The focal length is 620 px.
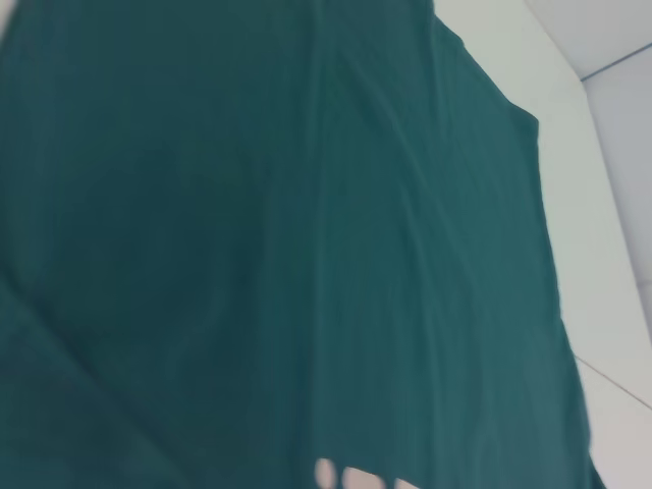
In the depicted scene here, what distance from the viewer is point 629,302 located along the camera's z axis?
31.82 inches

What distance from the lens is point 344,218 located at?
0.37 metres

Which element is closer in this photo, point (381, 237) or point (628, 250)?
point (381, 237)

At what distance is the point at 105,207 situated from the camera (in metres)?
0.24

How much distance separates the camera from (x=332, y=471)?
292 millimetres

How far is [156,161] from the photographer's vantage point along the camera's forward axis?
0.901 feet

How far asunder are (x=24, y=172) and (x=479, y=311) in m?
0.33

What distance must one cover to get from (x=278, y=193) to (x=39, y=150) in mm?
130

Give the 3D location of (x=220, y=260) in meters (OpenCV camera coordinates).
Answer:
(-0.045, 0.005, 0.283)

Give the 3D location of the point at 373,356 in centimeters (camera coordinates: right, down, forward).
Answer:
(3.0, 6.0, 34.6)

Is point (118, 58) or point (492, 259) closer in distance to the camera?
point (118, 58)

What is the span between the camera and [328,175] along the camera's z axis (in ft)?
1.23

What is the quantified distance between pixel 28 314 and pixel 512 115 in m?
0.57

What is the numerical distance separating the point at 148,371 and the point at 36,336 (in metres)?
0.04

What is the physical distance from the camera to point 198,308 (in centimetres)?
26.4

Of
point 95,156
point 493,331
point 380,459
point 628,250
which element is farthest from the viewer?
point 628,250

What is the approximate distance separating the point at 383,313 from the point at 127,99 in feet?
0.61

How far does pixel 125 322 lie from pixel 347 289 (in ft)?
0.48

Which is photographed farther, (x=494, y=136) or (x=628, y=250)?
(x=628, y=250)

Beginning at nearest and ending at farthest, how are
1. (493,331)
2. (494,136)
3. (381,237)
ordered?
(381,237), (493,331), (494,136)

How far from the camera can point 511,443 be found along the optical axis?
432mm

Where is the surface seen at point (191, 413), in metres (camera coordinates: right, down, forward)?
(-0.050, 0.064, 0.243)

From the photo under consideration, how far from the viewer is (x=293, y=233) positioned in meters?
0.33
